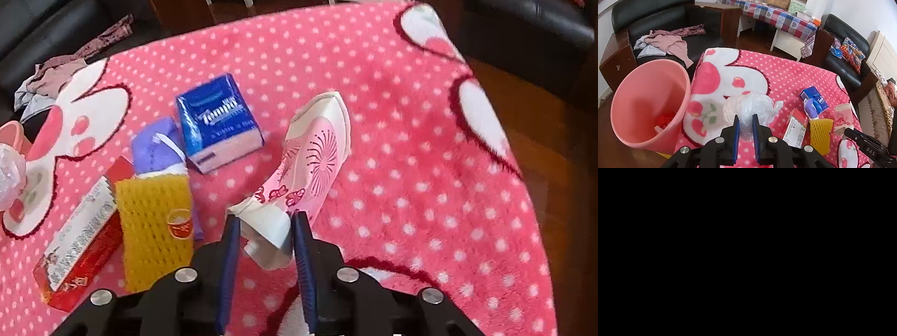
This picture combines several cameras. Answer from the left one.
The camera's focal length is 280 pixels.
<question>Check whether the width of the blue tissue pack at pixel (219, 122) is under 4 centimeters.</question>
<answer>No.</answer>
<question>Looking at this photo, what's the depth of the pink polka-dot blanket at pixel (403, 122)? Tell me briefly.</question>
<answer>The pink polka-dot blanket at pixel (403, 122) sits about 19.2 centimeters away.</answer>
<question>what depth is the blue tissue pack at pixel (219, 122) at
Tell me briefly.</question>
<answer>The depth is 20.0 centimeters.</answer>
